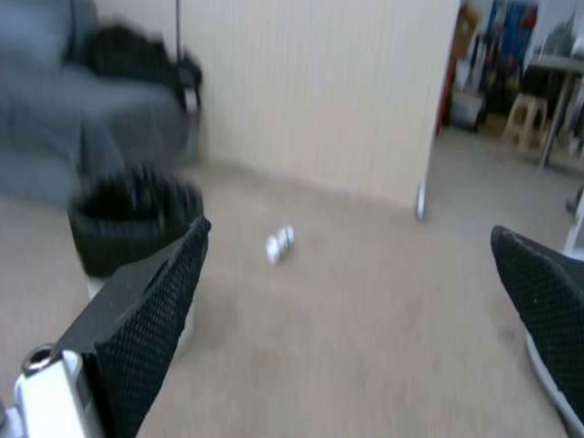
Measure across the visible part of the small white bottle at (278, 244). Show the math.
Actual size ≈ 13.1 cm
Opposite edges: (267, 256), (293, 230)
Size in the image = √((293 − 267)² + (256 − 230)²) = 37 px
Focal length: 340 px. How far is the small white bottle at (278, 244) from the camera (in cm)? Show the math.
Distance from the camera = focal length × actual size ÷ size in the image = 340 × 13.1 ÷ 37 = 120.4 cm
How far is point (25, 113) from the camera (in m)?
1.020
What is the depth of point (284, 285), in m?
1.016
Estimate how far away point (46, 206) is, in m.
1.137
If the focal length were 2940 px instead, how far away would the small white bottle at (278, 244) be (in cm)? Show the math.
Distance from the camera = focal length × actual size ÷ size in the image = 2940 × 13.1 ÷ 37 = 1040.9 cm
